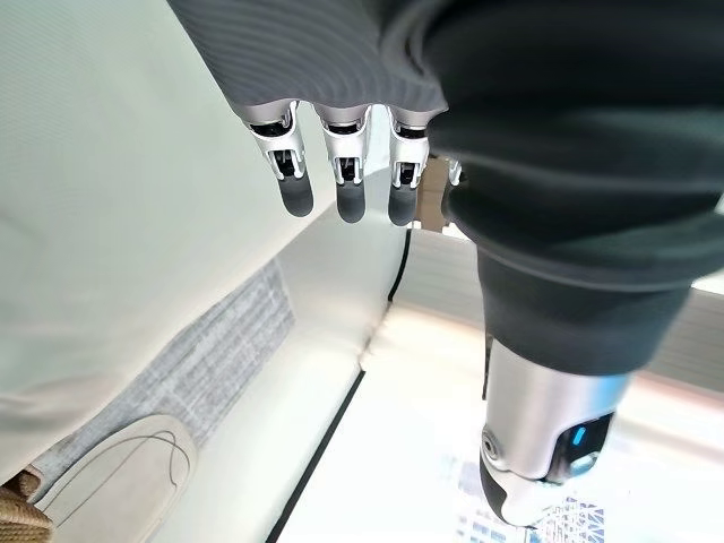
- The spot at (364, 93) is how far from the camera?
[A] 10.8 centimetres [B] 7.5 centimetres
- [B]
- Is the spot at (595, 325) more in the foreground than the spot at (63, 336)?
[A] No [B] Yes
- [B]
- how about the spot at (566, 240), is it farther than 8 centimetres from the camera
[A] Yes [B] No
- [B]
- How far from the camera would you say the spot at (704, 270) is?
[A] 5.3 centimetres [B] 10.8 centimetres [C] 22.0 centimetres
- [A]
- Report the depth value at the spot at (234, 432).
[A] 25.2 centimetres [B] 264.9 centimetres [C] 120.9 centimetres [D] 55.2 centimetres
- [C]
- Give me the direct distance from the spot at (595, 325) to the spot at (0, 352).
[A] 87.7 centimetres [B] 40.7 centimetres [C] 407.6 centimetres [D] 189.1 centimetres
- [B]
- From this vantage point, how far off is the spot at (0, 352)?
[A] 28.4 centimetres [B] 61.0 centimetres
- [A]
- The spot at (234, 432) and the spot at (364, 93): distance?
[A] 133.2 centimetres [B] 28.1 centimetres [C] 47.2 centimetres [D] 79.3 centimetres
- [A]
